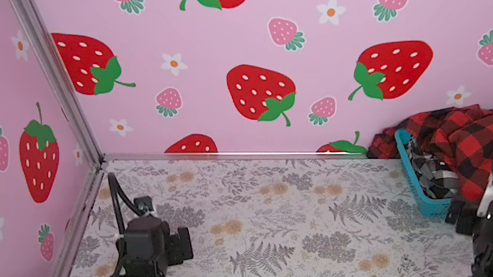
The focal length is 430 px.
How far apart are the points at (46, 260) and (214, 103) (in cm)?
56.0
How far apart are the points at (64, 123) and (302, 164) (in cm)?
63.8
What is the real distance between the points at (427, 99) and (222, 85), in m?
0.533
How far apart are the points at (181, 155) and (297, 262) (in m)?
0.495
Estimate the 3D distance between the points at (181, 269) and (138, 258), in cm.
30.1
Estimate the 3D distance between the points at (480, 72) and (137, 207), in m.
0.870
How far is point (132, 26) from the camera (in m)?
0.961
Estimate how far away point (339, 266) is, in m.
1.016
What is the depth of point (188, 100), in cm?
113.5
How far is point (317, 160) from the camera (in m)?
1.234
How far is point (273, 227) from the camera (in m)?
1.083
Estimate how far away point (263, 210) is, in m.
1.125
